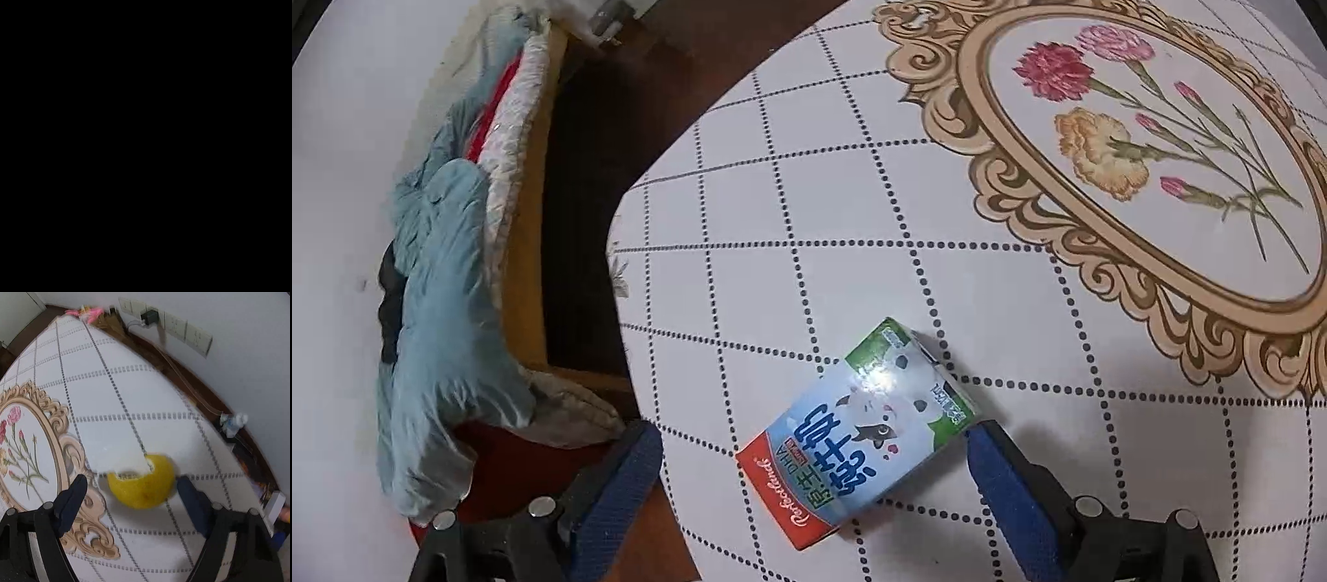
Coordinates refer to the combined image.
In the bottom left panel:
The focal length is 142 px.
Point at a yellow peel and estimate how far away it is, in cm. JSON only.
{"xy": [143, 482], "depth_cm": 9.5}
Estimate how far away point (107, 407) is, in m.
0.142
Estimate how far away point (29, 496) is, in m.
0.148
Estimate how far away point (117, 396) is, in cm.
14.2
